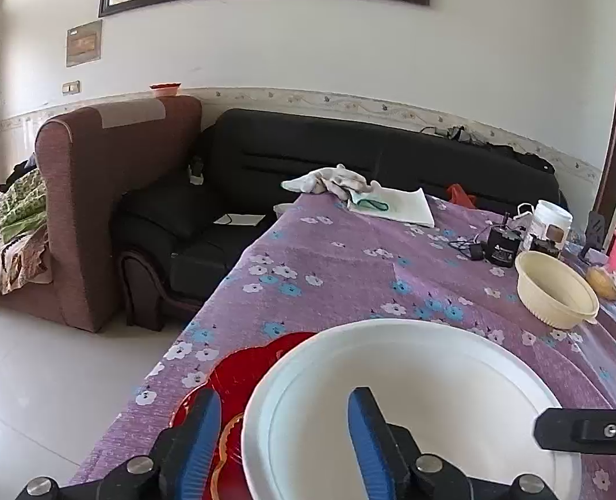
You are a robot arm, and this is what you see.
How far back from the lens is the spot at <255, 80>? 177 cm
Is the spot at <118, 238> nearer the camera than the spot at <138, 469>, or is it the reverse? the spot at <138, 469>
What is the distance between the spot at <138, 469> and the spot at <45, 302>, measured point to point? 164 cm
Give the depth of the spot at <374, 6> relative to the camera. 151 cm
how far is the spot at <185, 79> from the spot at <425, 67> in real life 131 cm
What is the distance between the camera and the spot at <185, 79>? 180 cm
